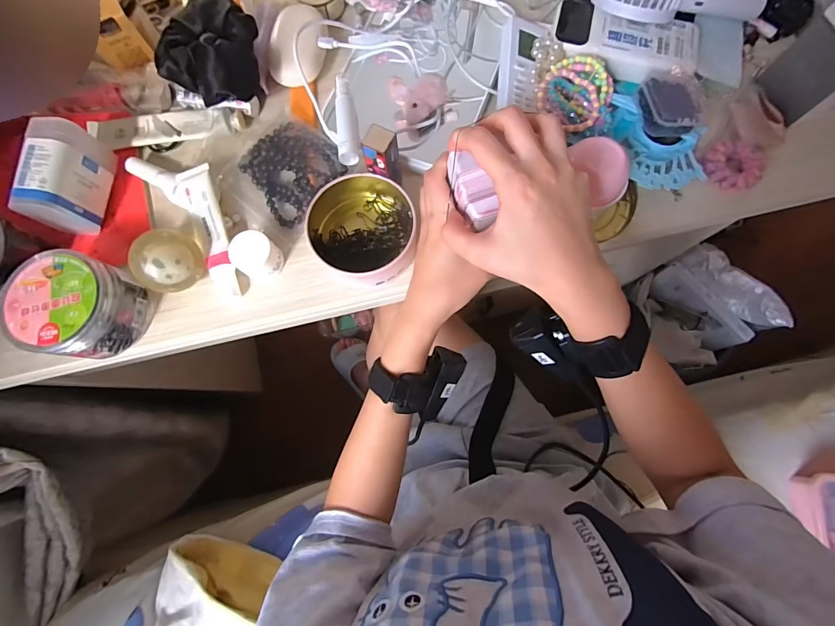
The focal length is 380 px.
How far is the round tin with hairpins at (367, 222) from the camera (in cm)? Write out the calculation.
Opposite edges: (304, 227), (416, 227)
True size ≈ 10.3 cm
Size in the image = 416 - 304 = 112 px
Distance from the camera = focal length * true size / size in the image = 380 * 10.3 / 112 = 34.9 cm
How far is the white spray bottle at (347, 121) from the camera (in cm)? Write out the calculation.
Opposite edges: (342, 76), (350, 167)
True size ≈ 8.8 cm
Size in the image = sqrt((350 - 342)^2 + (167 - 76)^2) = 91 px
Distance from the camera = focal length * true size / size in the image = 380 * 8.8 / 91 = 36.7 cm
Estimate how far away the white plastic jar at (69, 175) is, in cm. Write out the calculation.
Opposite edges: (77, 123), (51, 227)
True size ≈ 9.7 cm
Size in the image = sqrt((77 - 51)^2 + (227 - 123)^2) = 107 px
Distance from the camera = focal length * true size / size in the image = 380 * 9.7 / 107 = 34.4 cm
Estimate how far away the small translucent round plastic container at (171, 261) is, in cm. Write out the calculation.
Opposite edges: (127, 261), (205, 261)
True size ≈ 6.9 cm
Size in the image = 205 - 127 = 78 px
Distance from the camera = focal length * true size / size in the image = 380 * 6.9 / 78 = 33.6 cm
